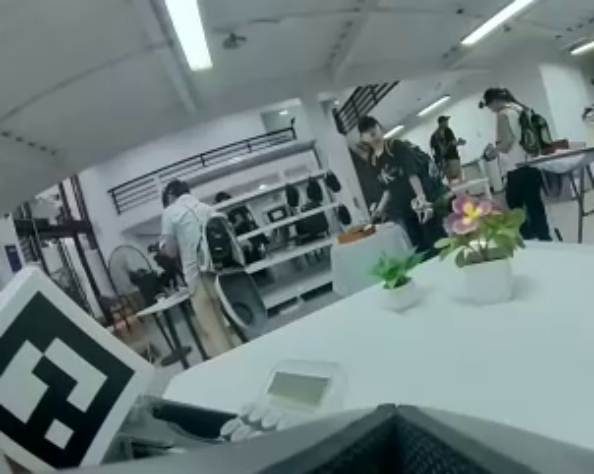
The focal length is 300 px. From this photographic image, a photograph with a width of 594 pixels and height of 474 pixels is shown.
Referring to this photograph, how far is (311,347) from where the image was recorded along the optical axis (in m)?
0.466

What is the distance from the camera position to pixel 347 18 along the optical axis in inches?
116.18

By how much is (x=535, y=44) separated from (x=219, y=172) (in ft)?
16.309

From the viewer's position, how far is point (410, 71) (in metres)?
4.200

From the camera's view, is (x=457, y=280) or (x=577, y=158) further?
(x=577, y=158)

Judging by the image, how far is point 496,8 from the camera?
2752 millimetres

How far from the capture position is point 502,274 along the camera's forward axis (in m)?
0.323

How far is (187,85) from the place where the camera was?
11.155 ft

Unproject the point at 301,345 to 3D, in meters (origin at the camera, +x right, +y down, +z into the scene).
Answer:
(0.003, 0.181, 0.489)

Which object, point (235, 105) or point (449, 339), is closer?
point (449, 339)

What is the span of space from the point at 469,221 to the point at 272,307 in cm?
348.7

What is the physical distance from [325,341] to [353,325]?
0.178ft

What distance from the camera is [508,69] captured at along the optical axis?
11.679 ft

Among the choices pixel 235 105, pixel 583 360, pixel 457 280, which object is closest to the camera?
pixel 583 360

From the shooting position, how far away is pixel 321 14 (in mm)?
2683

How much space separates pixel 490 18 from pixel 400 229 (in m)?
2.643

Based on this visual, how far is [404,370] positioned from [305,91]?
14.951 feet

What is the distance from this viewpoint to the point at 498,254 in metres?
0.326

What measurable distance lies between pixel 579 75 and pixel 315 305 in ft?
17.664

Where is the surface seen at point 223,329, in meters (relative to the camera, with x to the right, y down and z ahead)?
(-0.569, 0.673, 2.233)

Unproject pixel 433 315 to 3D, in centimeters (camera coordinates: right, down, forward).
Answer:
(19.4, 11.5, 38.7)

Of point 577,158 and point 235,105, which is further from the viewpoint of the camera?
point 235,105

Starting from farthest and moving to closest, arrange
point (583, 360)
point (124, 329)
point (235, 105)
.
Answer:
point (124, 329), point (235, 105), point (583, 360)
